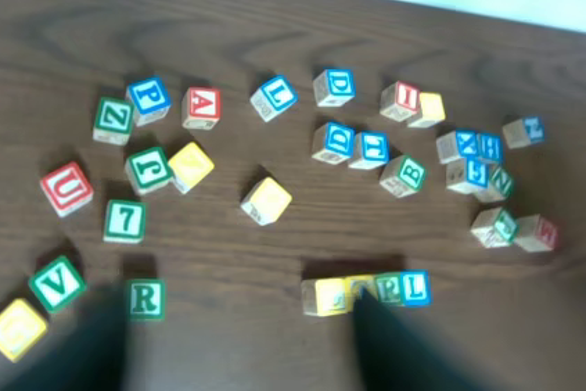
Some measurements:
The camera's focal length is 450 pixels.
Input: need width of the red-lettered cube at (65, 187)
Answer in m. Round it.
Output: 0.03 meters
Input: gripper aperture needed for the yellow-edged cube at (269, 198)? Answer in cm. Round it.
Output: 3 centimeters
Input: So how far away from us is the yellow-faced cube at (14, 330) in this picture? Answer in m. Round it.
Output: 0.31 meters
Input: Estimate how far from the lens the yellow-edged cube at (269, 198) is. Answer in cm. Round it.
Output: 41 centimeters
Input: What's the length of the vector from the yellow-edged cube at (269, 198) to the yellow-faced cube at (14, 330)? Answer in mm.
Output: 222 millimeters
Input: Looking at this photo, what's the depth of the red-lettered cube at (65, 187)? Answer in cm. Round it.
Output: 35 centimeters
